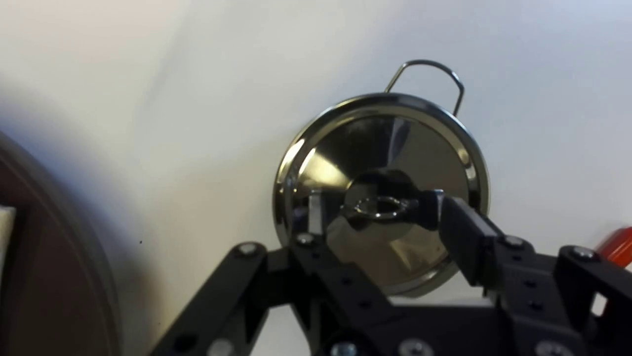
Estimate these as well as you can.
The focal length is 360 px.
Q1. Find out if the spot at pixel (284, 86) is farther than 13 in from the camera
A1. no

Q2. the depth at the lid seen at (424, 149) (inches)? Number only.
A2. 7.4

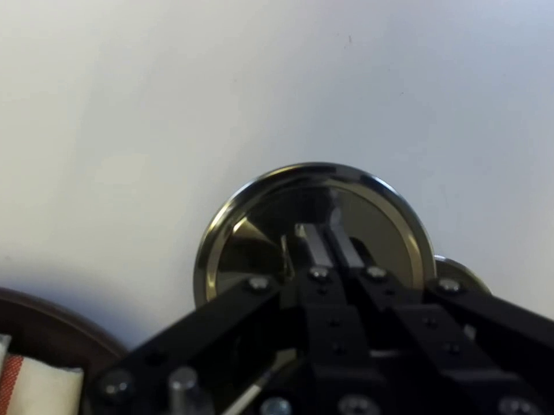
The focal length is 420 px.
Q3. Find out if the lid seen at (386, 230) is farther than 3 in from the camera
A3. yes

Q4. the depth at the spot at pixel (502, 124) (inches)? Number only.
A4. 12.1

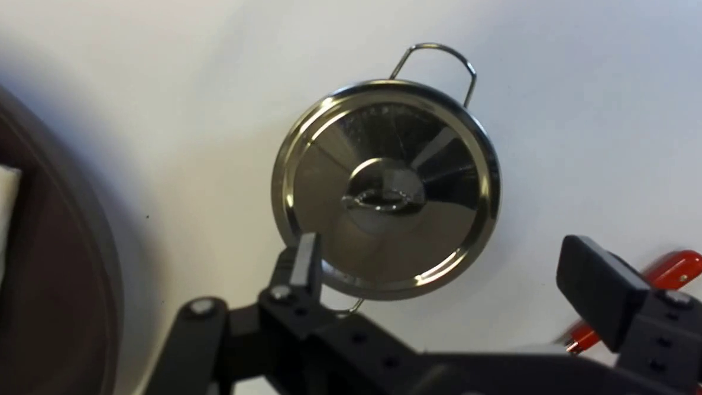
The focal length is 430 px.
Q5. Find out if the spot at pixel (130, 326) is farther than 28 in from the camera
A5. no

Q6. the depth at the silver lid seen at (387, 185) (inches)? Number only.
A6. 7.7

